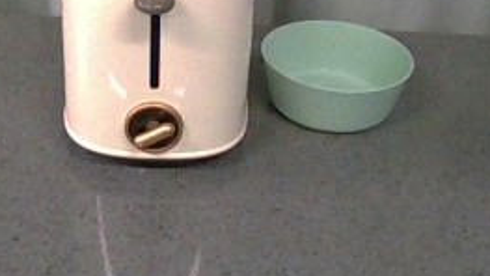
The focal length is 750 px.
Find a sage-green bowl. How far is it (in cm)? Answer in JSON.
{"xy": [336, 73], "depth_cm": 65.0}
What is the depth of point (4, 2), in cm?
77.7
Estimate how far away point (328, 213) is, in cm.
49.6
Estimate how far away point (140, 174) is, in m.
0.53
